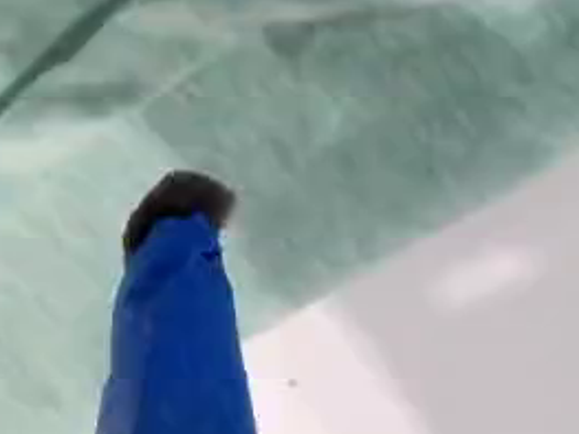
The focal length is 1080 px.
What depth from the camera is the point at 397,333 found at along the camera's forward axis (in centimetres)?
20.5

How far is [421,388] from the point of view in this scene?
0.687 feet

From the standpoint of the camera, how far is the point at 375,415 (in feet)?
0.707

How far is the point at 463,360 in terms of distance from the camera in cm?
20.5

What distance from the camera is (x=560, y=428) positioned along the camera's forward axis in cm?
20.3

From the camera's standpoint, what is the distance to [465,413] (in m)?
0.209

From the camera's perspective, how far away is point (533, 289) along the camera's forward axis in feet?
0.636
